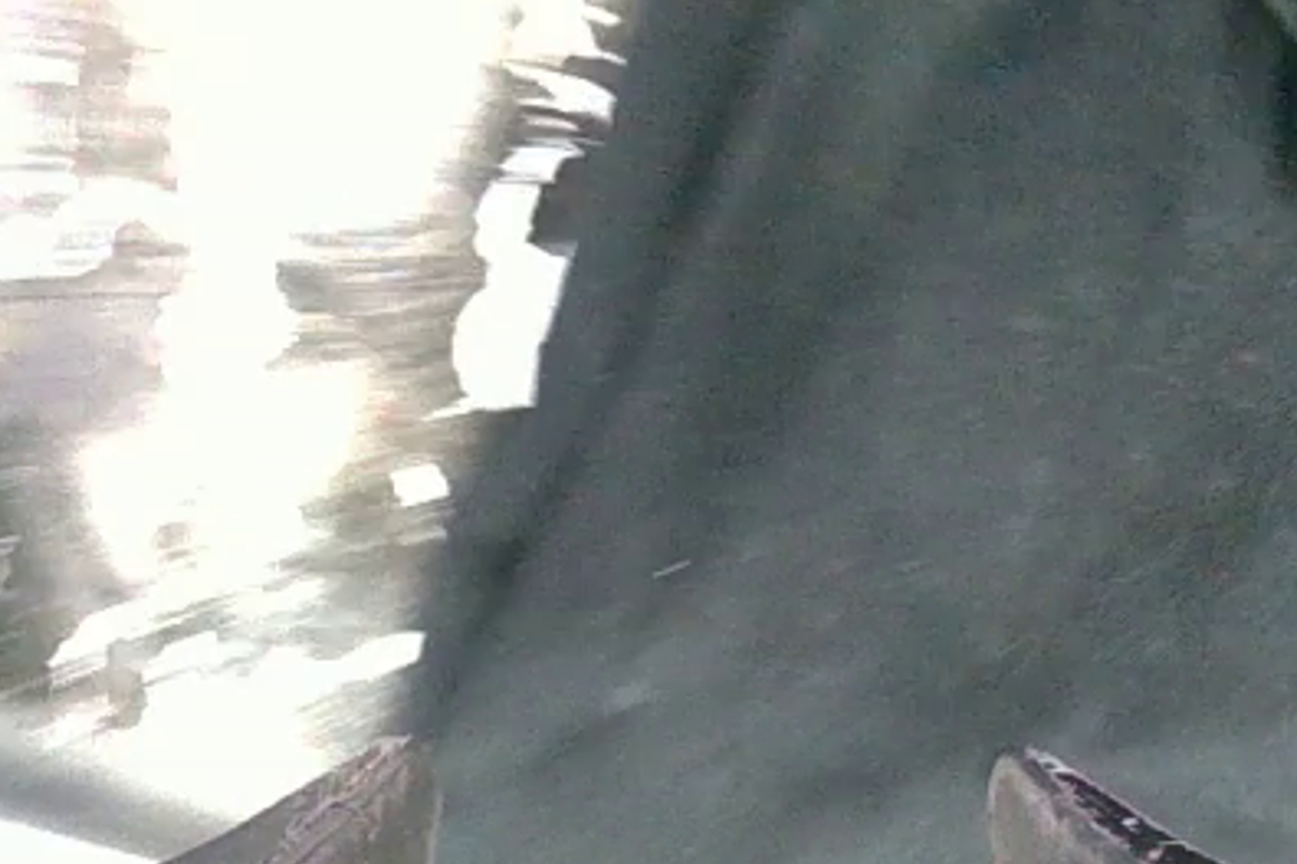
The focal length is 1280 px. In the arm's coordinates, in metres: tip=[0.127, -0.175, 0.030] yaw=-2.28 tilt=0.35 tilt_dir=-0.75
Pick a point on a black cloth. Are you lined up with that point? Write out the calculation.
Black cloth: at (1164, 323)
Spot straight below the gripper: (710, 681)
Error right in the image: about 0.052 m
Error up in the image: about 0.049 m
Image right, in the arm's axes = (cos(yaw), sin(yaw)) = (cos(-2.28), sin(-2.28)) = (-0.651, -0.759)
Image up, in the arm's axes = (-sin(yaw), cos(yaw)) = (0.759, -0.651)
Move = error right * image right + error up * image up = 0.052 * (-0.651, -0.759) + 0.049 * (0.759, -0.651) = (0.003, -0.071) m
Goal = tip + move = (0.127, -0.175) + (0.003, -0.071) = (0.130, -0.246) m
Distance to move = sqrt(0.003^2 + (-0.071)^2) = 0.071 m
Lined up (within 0.02 m)? 0.071 >= 0.02, so no
